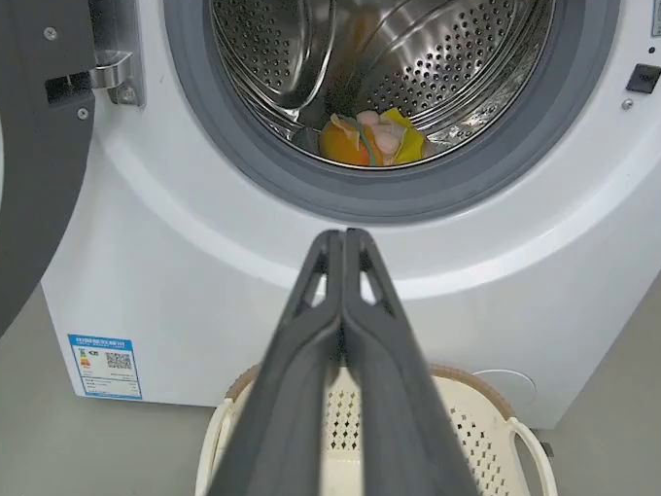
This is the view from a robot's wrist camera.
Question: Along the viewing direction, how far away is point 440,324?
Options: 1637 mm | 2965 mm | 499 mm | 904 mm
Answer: 499 mm

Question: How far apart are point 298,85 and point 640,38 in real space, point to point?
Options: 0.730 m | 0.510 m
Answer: 0.510 m

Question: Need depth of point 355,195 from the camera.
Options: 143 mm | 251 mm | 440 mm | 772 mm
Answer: 440 mm

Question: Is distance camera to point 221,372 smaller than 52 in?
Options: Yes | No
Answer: Yes

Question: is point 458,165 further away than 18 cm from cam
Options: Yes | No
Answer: Yes

